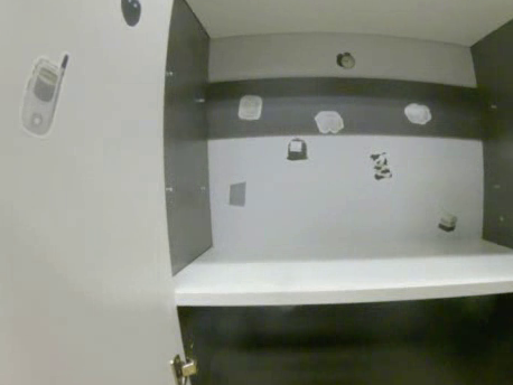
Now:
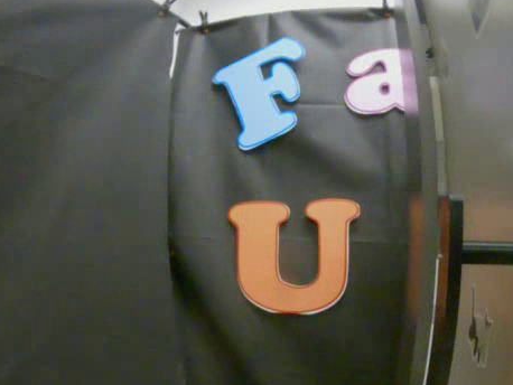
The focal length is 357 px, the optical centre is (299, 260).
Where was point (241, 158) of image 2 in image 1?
hidden
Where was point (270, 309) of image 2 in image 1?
hidden
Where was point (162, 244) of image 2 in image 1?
hidden
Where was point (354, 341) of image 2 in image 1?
hidden
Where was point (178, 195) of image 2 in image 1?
hidden
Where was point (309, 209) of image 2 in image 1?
hidden
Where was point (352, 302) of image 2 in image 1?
hidden
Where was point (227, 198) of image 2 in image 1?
hidden
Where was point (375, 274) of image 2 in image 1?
hidden
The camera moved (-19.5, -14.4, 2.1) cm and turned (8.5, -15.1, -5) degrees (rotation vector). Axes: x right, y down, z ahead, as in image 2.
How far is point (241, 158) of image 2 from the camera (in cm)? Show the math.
Same point in image 1: hidden, so can't triangulate
Estimated depth ≈ 93.7 cm
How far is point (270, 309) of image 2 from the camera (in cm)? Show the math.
Same point in image 1: hidden, so can't triangulate
Estimated depth ≈ 97.1 cm
